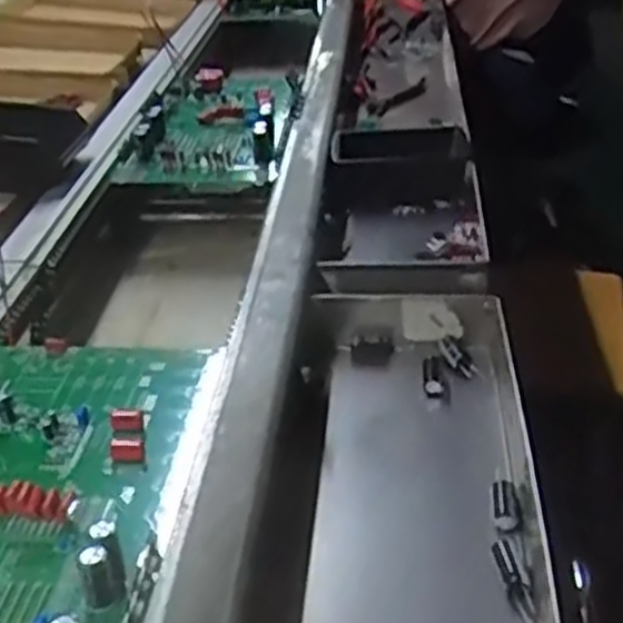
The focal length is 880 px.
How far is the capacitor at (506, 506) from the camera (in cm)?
55.9
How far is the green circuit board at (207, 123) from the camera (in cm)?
104.7
